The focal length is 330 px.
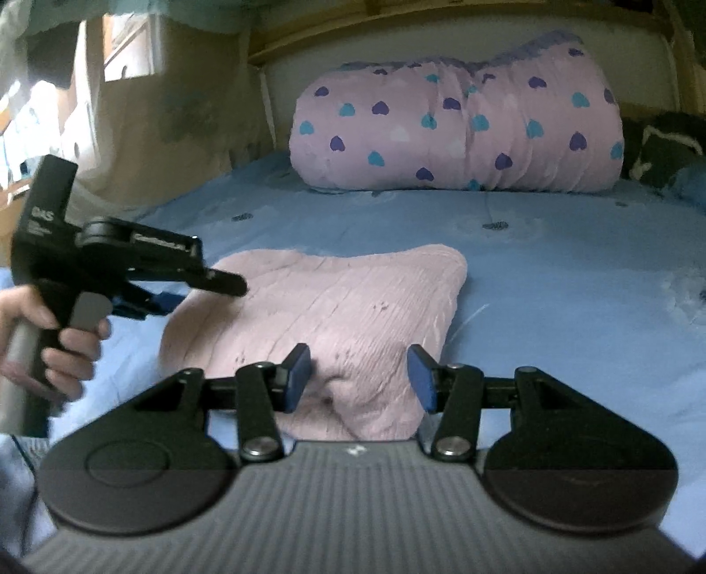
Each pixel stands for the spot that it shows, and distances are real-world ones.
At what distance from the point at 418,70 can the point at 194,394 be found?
88.0cm

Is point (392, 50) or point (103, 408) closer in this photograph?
point (103, 408)

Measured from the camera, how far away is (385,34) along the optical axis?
3.534ft

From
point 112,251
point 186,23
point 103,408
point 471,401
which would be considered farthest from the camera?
point 186,23

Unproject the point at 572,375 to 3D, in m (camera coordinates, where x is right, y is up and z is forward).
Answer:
(0.161, -0.077, 0.199)

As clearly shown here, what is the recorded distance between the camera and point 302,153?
835 millimetres

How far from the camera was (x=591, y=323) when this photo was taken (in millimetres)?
247

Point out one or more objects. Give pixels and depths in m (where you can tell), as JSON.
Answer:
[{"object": "pale headboard", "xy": [283, 88], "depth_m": 1.389}, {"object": "pink knit garment", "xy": [336, 322]}, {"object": "blue bedsheet", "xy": [552, 318], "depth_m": 0.268}]

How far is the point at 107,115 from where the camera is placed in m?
0.741

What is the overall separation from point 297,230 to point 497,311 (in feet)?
1.401

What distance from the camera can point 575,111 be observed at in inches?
20.46

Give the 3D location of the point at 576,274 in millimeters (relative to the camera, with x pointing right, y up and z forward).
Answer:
(260, -1, 327)

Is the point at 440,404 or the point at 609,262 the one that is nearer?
the point at 440,404

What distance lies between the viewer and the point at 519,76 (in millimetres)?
587

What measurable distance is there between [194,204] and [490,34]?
4.116 feet

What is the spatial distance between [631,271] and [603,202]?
0.375 meters

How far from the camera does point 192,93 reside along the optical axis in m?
1.043

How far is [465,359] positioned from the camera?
24.5 centimetres
